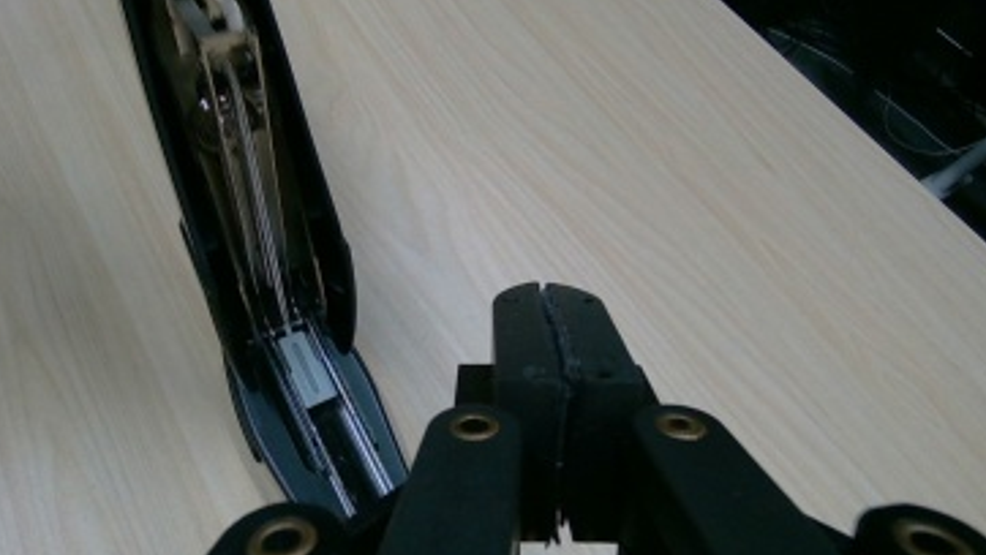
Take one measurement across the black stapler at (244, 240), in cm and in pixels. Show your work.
True size: about 4.7 cm
Edge pixels: (193, 256), (334, 214)
Apparent size = sqrt((334 - 193)^2 + (256 - 214)^2) = 147 px
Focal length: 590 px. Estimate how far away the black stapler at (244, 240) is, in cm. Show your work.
Distance from the camera = focal length * true size / apparent size = 590 * 4.7 / 147 = 18.9 cm
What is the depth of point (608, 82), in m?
0.405
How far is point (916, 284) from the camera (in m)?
0.373
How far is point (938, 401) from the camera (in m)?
0.329
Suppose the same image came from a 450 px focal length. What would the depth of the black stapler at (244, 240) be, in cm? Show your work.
Distance from the camera = focal length * true size / apparent size = 450 * 4.7 / 147 = 14.4 cm
